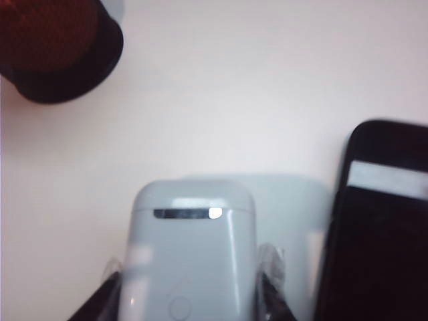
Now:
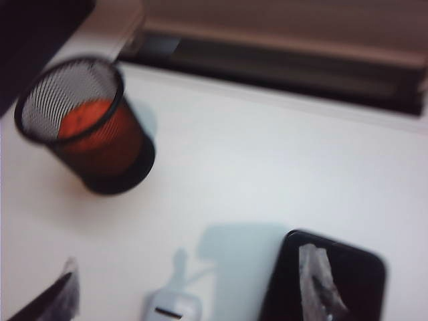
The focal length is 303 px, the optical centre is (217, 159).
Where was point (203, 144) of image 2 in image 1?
[197, 21]
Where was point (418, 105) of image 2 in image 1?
out of view
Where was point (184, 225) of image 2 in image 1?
[172, 139]
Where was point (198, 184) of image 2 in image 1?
[192, 79]
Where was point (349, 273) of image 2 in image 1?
out of view
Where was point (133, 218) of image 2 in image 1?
[93, 135]
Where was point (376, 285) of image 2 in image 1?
out of view
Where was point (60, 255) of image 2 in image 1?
out of view
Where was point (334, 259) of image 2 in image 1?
out of view
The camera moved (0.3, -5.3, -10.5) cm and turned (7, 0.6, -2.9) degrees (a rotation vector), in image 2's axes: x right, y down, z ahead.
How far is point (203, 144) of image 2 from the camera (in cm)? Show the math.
Same point in image 1: (197, 21)
Lens distortion: small
Without the rotation = (197, 21) rotated by (-7, -0.6, 2.9) degrees = (201, 63)
Shift in y = 63 - 144 = -81 px
Pixels from centre = 63 - 159 = -96 px
Depth = (focal length · move down - pixels from centre · move ahead) / shift = (303 · (-5.3) - (-96) · (-10.5)) / (-81) = (-1605.9 - 1008) / (-81) = -2613.9 / (-81) = 32.3 cm
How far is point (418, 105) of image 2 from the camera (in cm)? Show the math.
Same point in image 1: out of view, so can't triangulate
Depth by eye ≈ 30.6 cm
